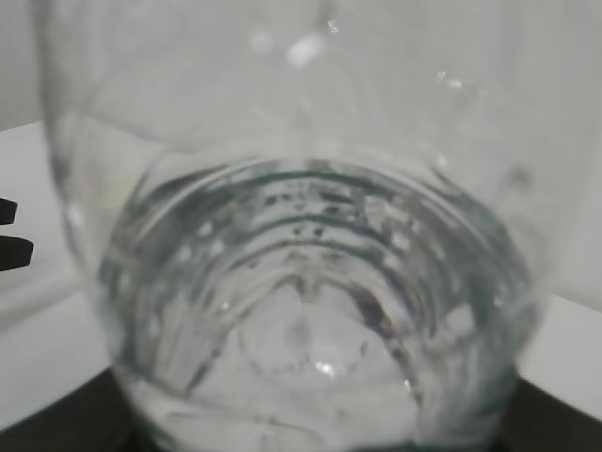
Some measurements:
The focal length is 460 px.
From the lens, the spot at column 28, row 337 is about 16 in away.
Measured from the camera, the spot at column 528, row 242 is 19 in away.
Judging by eye, the spot at column 6, row 419 is 13 in from the camera.
The picture puts the spot at column 76, row 376 at a depth of 14 in.
The spot at column 530, row 317 is at a depth of 18 in.
The straight-line distance between the spot at column 528, row 242 and the spot at column 559, row 87 is 6 in.
